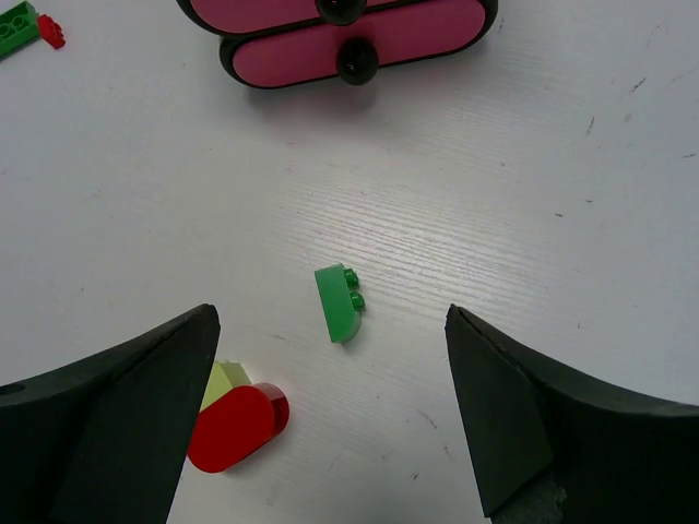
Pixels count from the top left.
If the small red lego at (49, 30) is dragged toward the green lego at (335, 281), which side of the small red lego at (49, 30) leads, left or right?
right
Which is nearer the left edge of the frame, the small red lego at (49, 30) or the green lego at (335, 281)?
the small red lego
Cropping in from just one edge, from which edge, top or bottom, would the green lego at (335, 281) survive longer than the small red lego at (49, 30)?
top
